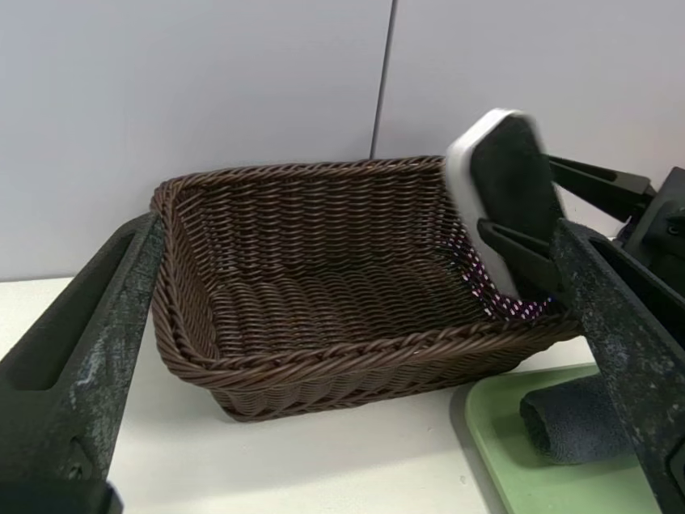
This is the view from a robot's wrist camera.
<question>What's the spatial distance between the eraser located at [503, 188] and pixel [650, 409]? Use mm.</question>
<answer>228 millimetres or so.</answer>
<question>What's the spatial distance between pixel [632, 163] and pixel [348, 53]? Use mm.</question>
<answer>318 millimetres or so.</answer>
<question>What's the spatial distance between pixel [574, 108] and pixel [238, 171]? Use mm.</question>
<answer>297 millimetres or so.</answer>
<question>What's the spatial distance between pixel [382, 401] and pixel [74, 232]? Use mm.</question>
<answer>285 millimetres or so.</answer>
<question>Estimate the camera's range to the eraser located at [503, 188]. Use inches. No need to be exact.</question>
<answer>Somewhere near 12 inches.</answer>
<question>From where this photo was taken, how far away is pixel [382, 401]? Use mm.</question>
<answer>387 millimetres from the camera.</answer>
